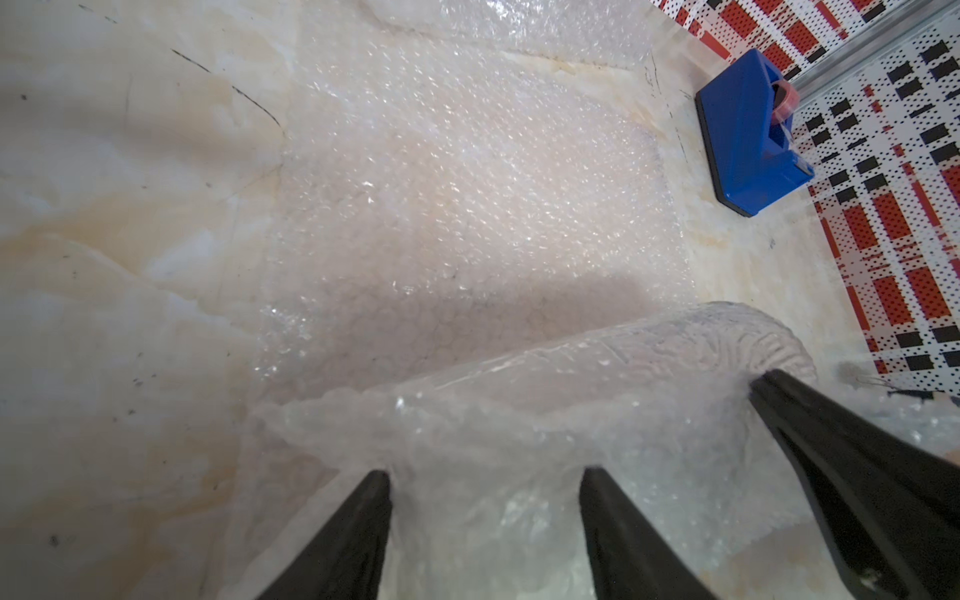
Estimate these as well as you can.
The forward offset of the blue tape dispenser from the gripper's fingertips along the gripper's pointing direction is 0.317 metres.
To center on the blue tape dispenser, the arm must translate right.
